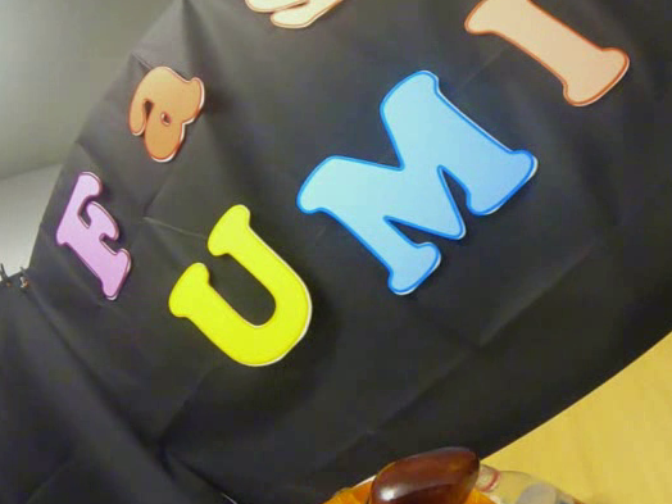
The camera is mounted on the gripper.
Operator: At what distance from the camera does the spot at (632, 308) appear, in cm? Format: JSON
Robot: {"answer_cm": 55.4}
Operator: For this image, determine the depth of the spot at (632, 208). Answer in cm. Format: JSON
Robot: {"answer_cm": 53.6}
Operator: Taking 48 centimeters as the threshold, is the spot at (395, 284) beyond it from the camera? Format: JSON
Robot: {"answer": true}
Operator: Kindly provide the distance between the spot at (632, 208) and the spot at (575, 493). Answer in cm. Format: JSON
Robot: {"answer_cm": 49.8}
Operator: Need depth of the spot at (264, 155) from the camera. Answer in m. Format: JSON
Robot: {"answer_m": 0.777}
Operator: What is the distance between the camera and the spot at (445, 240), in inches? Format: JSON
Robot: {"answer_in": 26.5}
